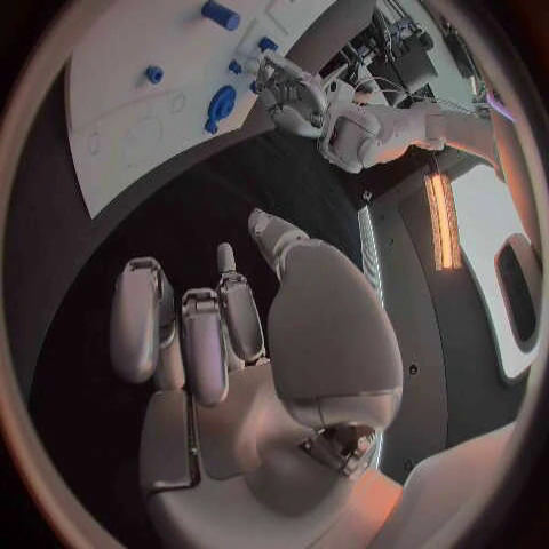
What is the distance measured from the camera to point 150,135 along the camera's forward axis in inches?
5.20
